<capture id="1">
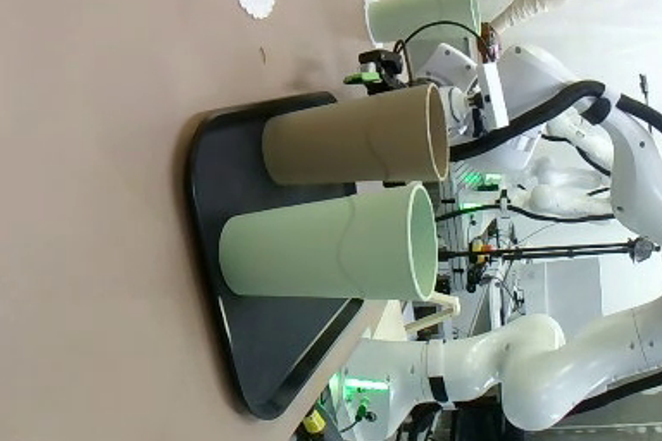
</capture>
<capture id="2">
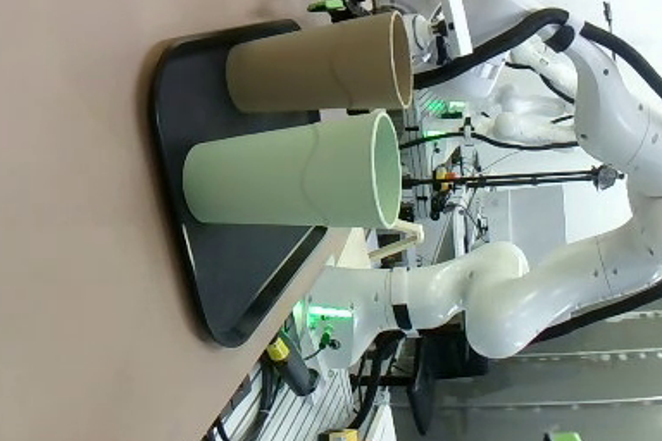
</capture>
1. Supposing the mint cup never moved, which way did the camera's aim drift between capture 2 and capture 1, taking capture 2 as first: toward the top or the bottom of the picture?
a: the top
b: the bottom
a
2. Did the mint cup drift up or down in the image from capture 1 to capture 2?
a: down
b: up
b
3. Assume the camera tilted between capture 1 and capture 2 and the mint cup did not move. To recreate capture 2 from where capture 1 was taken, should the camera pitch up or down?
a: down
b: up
a
